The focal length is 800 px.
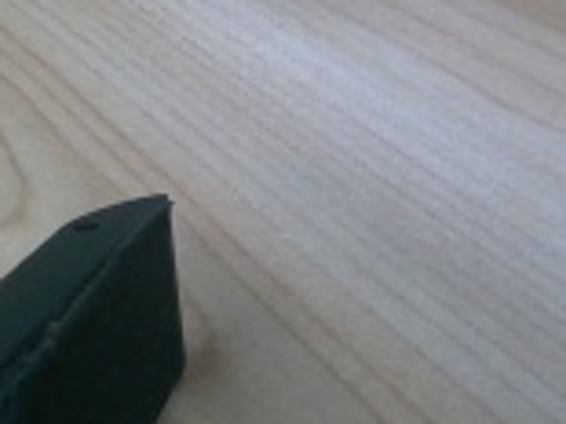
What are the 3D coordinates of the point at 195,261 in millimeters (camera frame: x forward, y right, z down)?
(121, -12, 7)

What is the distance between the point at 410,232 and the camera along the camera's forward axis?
0.12m

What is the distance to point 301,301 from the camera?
4.58 inches

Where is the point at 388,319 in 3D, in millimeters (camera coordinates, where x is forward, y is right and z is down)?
(113, 15, 15)

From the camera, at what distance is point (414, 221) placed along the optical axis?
120 mm

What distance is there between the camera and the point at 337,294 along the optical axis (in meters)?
0.12

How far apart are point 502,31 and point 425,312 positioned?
0.06 m

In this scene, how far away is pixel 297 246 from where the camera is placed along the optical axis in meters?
0.12

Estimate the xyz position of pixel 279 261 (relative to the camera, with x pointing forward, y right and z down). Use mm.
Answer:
(120, 0, 7)

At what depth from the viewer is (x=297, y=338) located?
0.374 feet

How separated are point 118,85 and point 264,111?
27 millimetres

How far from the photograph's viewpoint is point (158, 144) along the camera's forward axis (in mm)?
134

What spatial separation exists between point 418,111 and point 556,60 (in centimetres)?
2.7

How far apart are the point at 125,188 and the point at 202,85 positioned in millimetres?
24

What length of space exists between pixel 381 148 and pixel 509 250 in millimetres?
27

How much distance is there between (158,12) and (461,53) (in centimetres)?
5.6

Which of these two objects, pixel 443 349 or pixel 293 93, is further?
pixel 293 93

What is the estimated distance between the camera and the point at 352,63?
0.14 meters

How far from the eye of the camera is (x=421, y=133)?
0.13 meters
